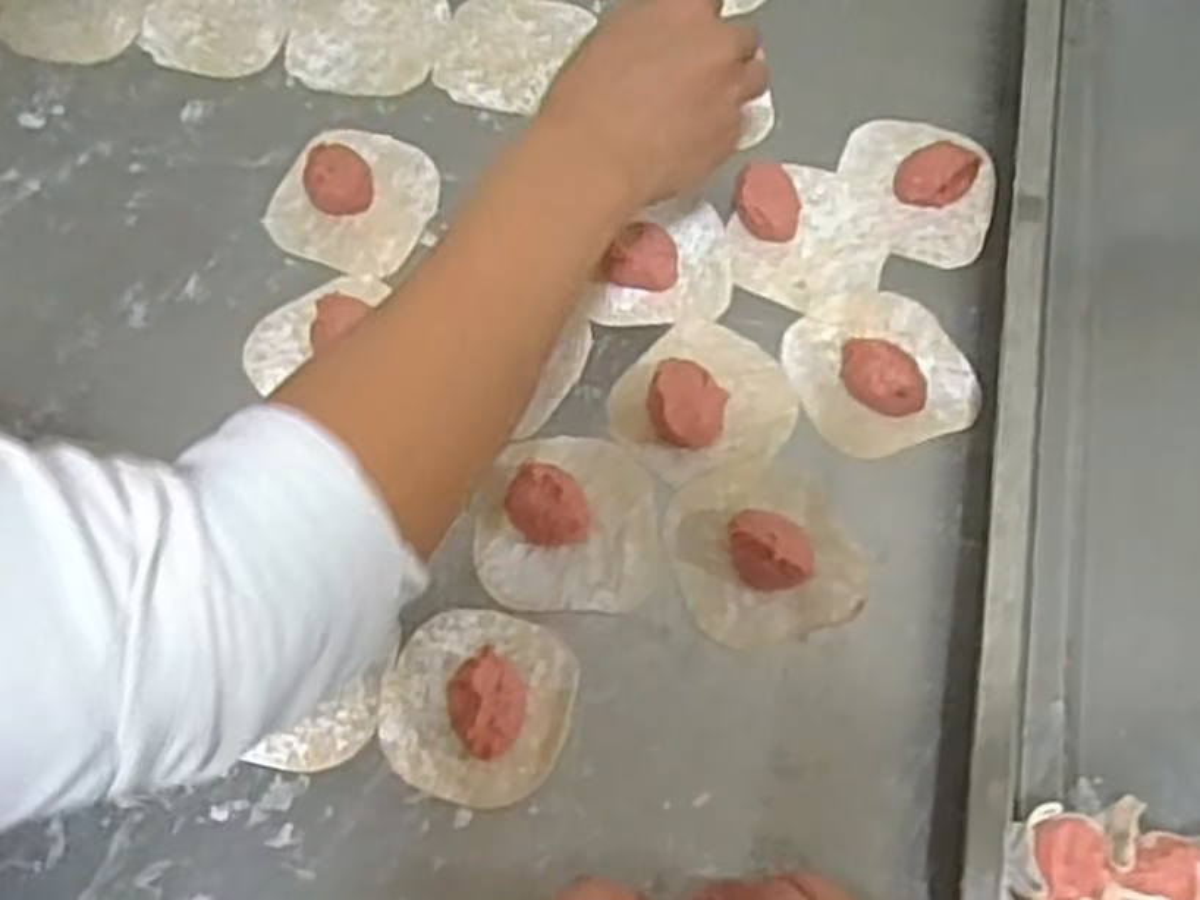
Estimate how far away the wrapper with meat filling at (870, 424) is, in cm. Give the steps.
Opposite edges: (836, 296), (907, 448)
Real span ≈ 7.7 cm
Span in the image = sqrt((907 - 836)^2 + (448 - 296)^2) = 168 px
Focal length ≈ 1170 px
Distance = focal length * real span / span in the image = 1170 * 7.7 / 168 = 53.6 cm
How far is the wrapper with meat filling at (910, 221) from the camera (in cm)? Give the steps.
Opposite edges: (835, 170), (994, 170)
Real span ≈ 7.8 cm
Span in the image = 994 - 835 = 159 px
Distance = focal length * real span / span in the image = 1170 * 7.8 / 159 = 57.4 cm
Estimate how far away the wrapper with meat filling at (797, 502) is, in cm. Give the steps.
Opposite edges: (668, 555), (863, 556)
Real span ≈ 8.3 cm
Span in the image = sqrt((863 - 668)^2 + (556 - 555)^2) = 195 px
Distance = focal length * real span / span in the image = 1170 * 8.3 / 195 = 49.8 cm
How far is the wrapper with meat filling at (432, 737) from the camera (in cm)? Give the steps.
Opposite edges: (379, 703), (574, 703)
Real span ≈ 7.8 cm
Span in the image = 574 - 379 = 195 px
Distance = focal length * real span / span in the image = 1170 * 7.8 / 195 = 46.8 cm
